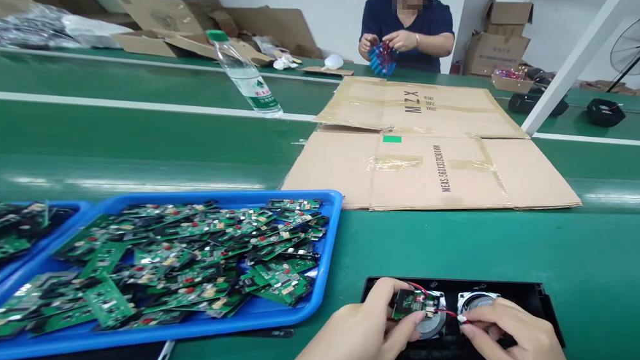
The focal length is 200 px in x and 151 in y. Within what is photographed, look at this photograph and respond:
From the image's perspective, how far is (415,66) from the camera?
46.47 inches

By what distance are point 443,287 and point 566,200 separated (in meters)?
0.370

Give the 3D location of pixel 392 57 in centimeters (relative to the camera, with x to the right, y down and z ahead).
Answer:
(29.4, -72.9, 93.5)

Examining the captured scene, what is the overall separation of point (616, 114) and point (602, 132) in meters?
0.095

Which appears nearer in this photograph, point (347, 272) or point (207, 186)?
point (347, 272)

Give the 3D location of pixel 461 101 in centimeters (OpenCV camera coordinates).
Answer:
(49.7, -42.2, 68.5)

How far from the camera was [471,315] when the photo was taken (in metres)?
0.140

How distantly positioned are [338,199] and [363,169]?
0.135 m

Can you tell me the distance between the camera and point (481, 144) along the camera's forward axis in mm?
466

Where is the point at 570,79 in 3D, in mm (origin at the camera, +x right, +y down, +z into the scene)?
(564, -354, 307)

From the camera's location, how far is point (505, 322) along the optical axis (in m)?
0.111

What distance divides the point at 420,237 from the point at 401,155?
0.923 ft

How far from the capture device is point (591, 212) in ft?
0.742

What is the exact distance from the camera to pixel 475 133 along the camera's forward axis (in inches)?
20.03

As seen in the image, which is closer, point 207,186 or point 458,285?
point 458,285

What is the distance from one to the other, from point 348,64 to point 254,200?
4.045 ft

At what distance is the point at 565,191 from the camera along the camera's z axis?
10.50 inches

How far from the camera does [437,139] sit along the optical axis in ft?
1.686

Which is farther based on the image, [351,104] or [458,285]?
[351,104]

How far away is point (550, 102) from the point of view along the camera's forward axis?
0.364 metres

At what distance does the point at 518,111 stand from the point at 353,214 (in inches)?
31.67
